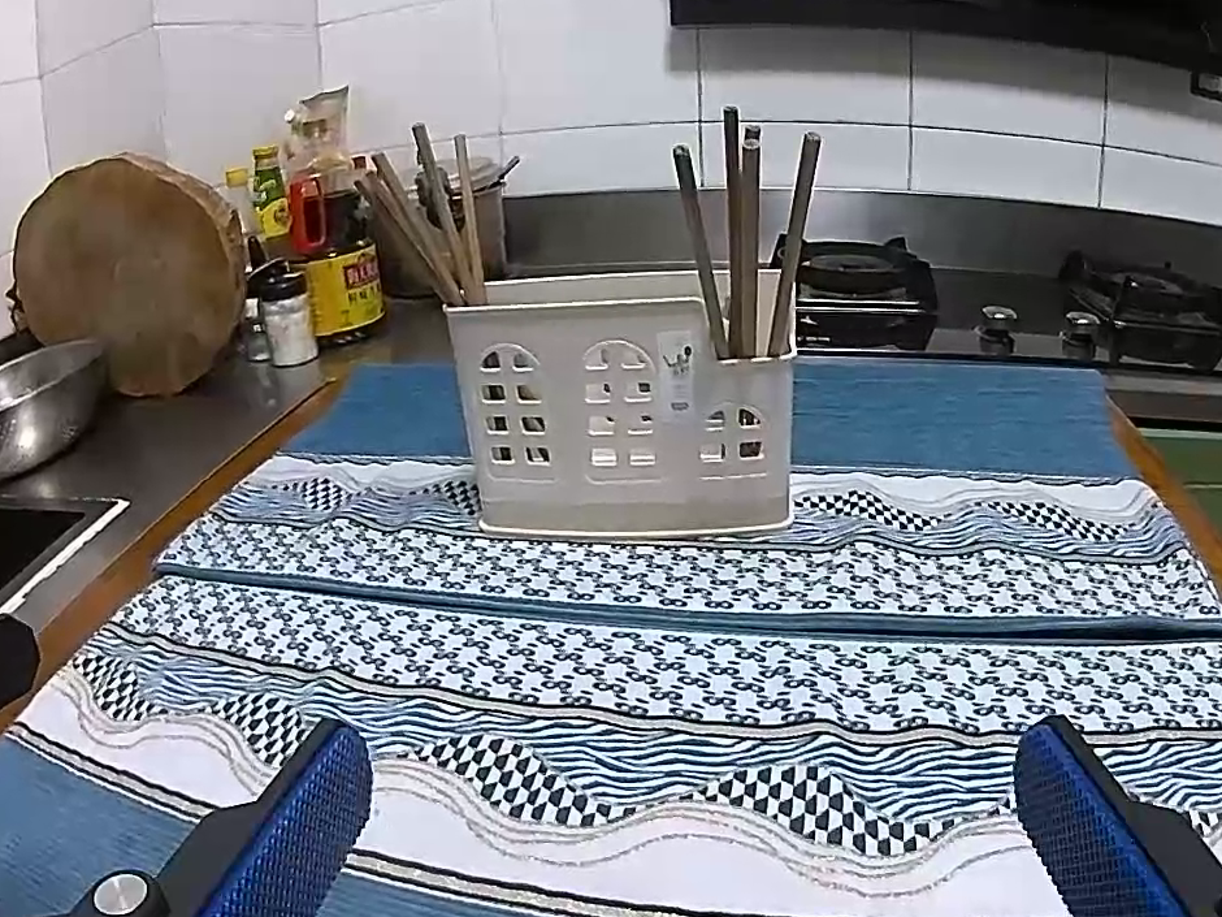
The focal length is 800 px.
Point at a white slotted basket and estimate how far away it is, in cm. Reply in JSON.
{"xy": [606, 423], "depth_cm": 44.6}
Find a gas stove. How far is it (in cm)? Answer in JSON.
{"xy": [866, 299], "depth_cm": 95.2}
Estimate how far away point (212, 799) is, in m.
0.297
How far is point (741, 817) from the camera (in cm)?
29.7
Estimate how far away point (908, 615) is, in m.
0.393
